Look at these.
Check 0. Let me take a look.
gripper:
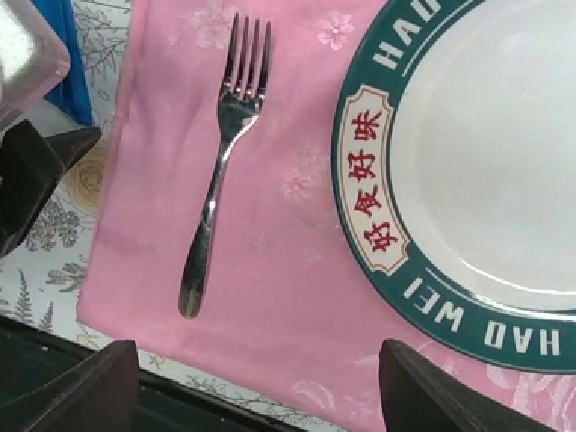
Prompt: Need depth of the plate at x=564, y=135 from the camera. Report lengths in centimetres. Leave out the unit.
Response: 26.9

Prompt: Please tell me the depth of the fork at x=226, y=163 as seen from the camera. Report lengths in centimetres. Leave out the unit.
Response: 30.9

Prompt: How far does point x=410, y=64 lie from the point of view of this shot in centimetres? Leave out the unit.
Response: 27.2

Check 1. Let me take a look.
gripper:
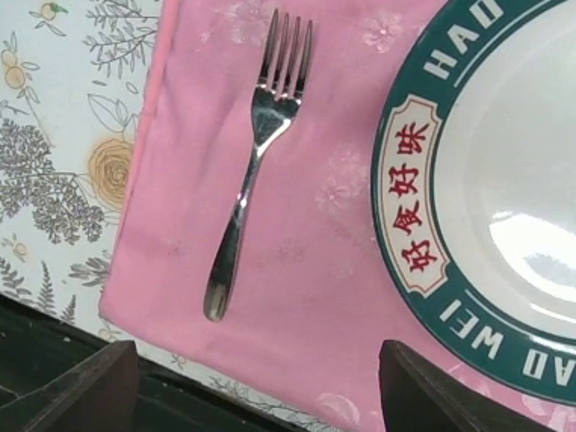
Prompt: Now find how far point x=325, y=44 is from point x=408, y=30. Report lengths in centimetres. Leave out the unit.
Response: 3.6

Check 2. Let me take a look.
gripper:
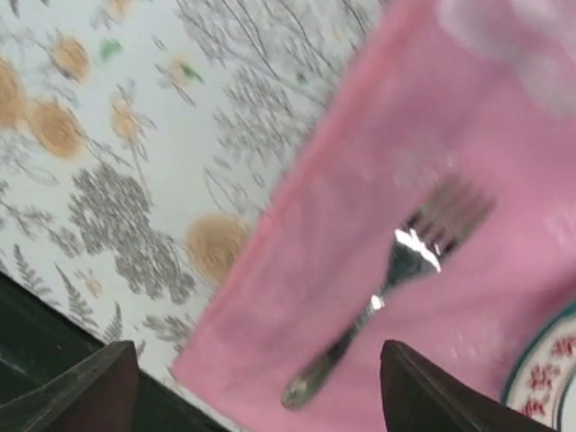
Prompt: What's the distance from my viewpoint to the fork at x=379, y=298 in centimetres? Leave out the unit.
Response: 26.5

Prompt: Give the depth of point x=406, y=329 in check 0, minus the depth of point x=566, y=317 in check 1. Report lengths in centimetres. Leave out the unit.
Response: 4.2

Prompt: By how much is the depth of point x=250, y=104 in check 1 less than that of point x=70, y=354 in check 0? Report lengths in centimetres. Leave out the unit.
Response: 8.7

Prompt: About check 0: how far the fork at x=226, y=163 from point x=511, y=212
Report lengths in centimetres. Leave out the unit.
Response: 14.1

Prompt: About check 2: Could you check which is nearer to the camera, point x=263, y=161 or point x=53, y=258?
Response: point x=263, y=161

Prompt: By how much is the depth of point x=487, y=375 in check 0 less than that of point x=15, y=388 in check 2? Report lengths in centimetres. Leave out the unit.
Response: 10.3

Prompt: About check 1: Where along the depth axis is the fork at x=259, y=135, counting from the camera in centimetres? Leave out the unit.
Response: 28.8

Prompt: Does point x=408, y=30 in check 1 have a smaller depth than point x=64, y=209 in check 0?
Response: yes

